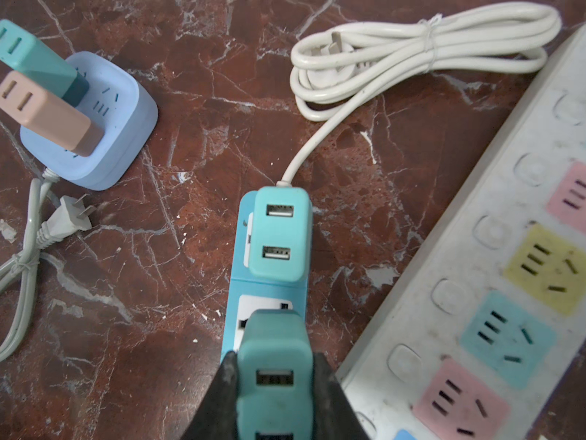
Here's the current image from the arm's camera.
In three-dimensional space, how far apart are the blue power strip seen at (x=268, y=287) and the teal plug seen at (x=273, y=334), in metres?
0.065m
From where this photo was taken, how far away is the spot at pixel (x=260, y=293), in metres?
0.153m
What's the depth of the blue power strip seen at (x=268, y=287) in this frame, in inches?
6.0in
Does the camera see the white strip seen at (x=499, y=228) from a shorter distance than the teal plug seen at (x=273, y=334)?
no
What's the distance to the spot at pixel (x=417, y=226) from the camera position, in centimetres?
18.4cm
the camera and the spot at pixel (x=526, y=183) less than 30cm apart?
yes
